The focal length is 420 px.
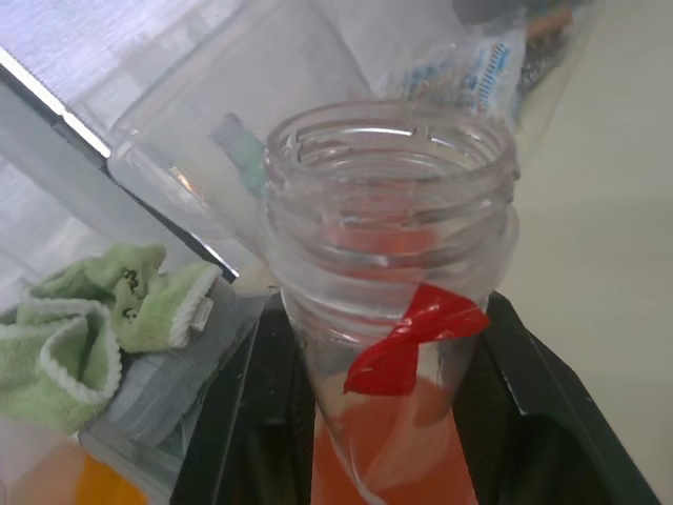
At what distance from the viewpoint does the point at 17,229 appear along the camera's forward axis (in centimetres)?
58.0

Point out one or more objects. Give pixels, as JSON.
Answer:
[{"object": "juice bottle", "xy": [394, 346]}]

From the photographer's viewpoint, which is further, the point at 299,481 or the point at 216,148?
the point at 216,148

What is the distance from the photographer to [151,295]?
0.933 feet

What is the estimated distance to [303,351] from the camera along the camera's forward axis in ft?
0.226

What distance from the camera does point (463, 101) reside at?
0.464 metres

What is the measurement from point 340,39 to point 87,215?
19.86 inches

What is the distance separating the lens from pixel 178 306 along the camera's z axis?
0.277 metres

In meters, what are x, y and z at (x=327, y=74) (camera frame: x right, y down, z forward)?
(-0.005, -0.125, 0.288)

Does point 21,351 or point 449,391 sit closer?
point 449,391

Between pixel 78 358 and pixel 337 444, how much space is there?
0.263 meters

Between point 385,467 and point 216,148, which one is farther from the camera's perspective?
point 216,148

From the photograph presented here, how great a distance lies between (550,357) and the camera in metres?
0.064

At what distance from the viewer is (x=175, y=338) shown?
0.266 m

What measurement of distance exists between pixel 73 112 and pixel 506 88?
563 millimetres

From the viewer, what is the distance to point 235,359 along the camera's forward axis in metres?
0.065

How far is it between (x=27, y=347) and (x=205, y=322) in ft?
0.377

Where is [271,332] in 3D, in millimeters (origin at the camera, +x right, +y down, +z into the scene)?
(-10, 13, 67)
